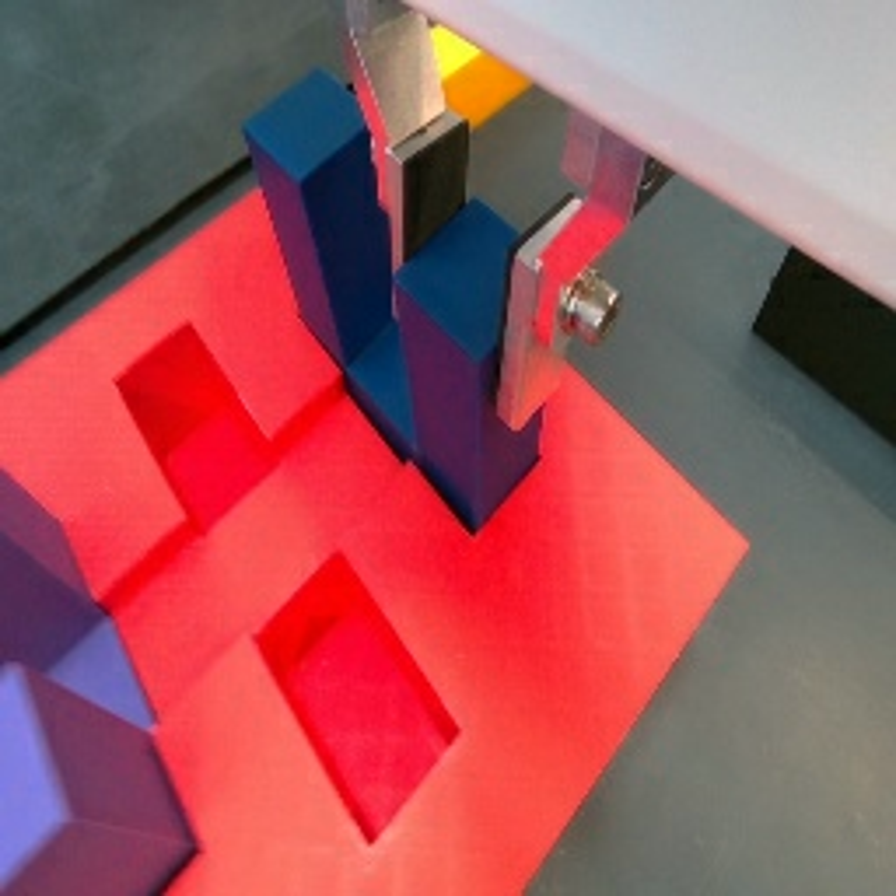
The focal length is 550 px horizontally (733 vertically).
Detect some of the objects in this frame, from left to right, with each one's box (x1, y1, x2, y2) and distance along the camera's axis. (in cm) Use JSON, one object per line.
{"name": "purple block", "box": [0, 665, 196, 896], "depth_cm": 11.2}
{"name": "red board with slots", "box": [0, 192, 746, 896], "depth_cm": 20.6}
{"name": "purple block", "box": [245, 70, 392, 368], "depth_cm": 16.2}
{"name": "purple block", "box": [396, 200, 542, 532], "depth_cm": 13.7}
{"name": "yellow block", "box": [430, 24, 528, 126], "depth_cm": 33.9}

